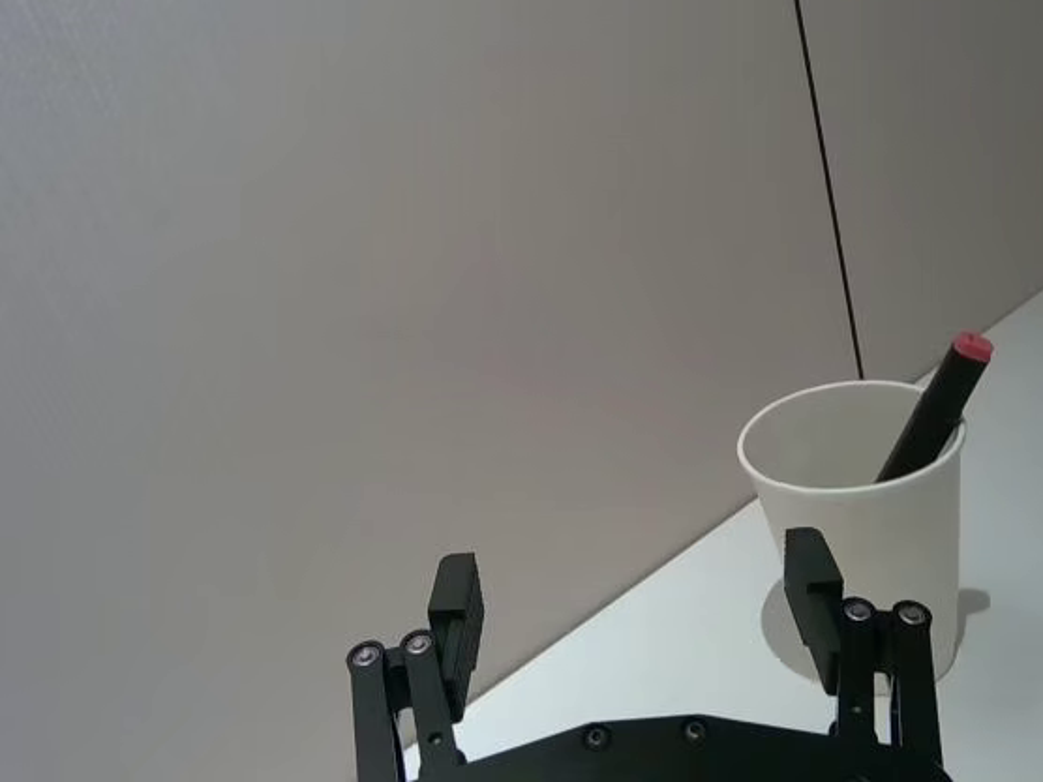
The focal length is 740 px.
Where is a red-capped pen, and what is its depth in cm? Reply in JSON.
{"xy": [938, 409], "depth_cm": 27.7}
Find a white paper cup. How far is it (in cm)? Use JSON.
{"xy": [863, 522], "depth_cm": 26.5}
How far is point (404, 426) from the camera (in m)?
0.332
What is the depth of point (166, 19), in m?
0.262
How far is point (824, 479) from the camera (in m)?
0.337
